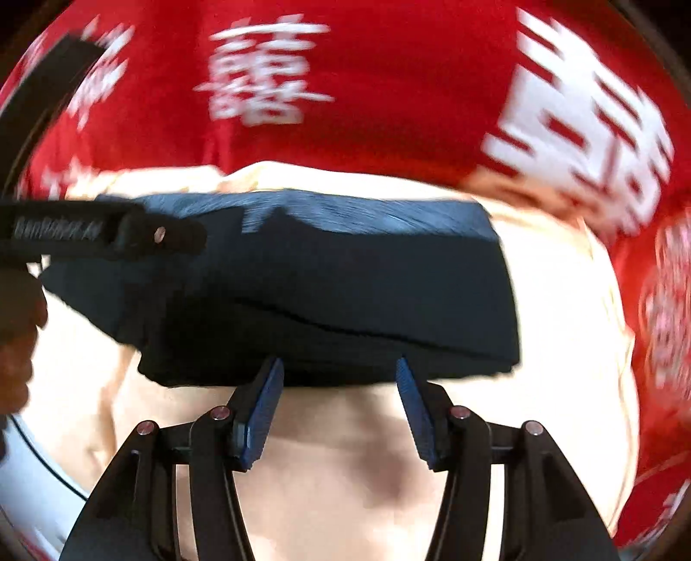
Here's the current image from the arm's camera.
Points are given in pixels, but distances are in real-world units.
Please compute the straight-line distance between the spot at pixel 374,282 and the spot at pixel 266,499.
20.2cm
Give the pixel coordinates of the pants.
337,285
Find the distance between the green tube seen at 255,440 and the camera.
not found
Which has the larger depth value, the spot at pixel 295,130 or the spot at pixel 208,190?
the spot at pixel 208,190
